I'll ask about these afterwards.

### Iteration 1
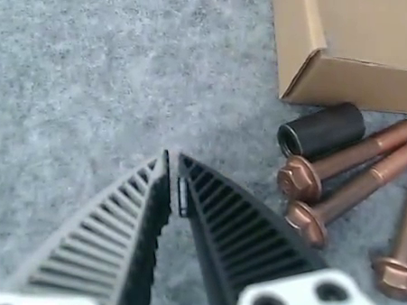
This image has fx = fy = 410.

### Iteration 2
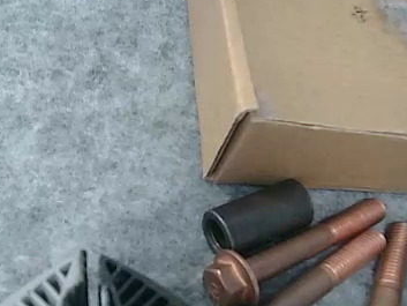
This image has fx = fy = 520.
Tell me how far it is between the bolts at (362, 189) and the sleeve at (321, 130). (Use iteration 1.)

2.9 cm


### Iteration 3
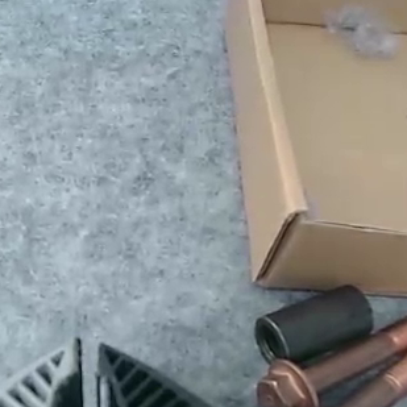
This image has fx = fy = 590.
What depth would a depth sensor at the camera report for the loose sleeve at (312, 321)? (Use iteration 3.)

16.6 cm


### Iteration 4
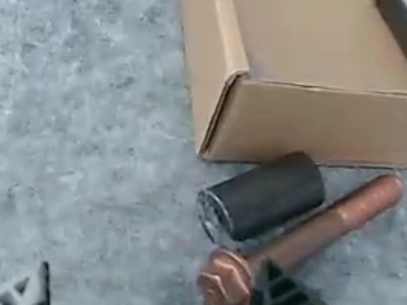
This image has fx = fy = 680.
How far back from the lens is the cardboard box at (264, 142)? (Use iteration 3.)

18.3 cm

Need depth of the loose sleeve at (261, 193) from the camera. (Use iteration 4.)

17.8 cm

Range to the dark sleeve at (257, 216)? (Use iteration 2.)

17.1 cm

